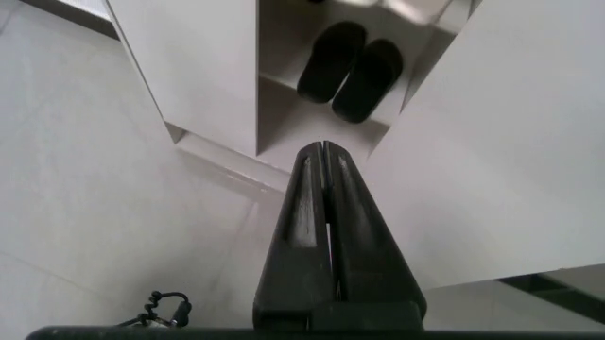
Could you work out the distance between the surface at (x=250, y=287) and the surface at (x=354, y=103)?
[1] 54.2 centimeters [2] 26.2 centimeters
[1] 54.2 centimeters
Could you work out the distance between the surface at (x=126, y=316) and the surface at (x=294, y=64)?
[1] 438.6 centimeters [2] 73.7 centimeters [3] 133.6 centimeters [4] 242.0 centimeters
[2] 73.7 centimeters
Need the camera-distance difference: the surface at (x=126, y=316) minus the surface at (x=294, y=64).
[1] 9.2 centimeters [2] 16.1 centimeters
[2] 16.1 centimeters
